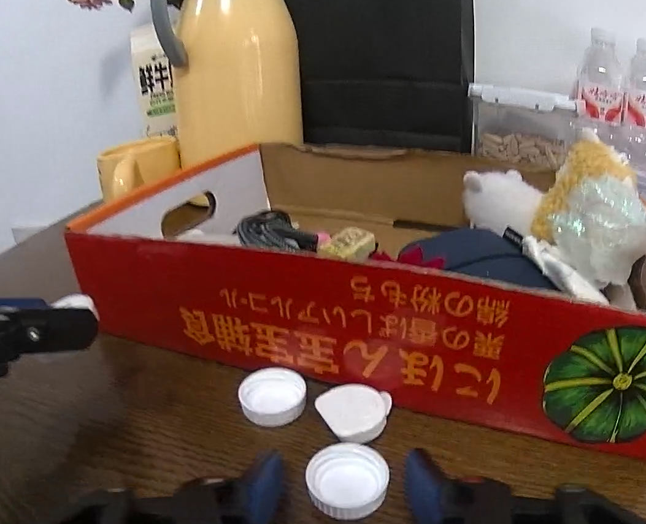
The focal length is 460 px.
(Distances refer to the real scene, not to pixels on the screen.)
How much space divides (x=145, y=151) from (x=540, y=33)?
0.502 meters

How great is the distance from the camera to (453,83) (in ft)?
1.540

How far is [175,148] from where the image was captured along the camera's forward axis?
488mm

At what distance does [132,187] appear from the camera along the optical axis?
42.7 centimetres

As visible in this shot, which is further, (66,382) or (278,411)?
(66,382)

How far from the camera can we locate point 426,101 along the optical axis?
0.492 m

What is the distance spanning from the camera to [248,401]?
19.2 cm

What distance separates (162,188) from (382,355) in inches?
8.45

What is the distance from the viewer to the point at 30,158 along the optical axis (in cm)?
99.7

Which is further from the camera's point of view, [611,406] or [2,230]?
[2,230]

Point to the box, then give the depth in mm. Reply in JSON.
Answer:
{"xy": [405, 326], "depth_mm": 171}

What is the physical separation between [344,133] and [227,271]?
0.400 m

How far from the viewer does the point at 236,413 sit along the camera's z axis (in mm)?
195

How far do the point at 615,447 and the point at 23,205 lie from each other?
1.378 meters

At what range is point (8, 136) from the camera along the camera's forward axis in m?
1.010

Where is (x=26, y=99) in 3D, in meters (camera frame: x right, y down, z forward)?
(-0.740, -0.449, 0.926)

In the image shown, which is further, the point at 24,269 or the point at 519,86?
the point at 519,86

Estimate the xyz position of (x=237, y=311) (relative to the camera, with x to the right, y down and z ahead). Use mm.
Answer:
(-39, 22, 204)

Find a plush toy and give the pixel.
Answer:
(557, 203)
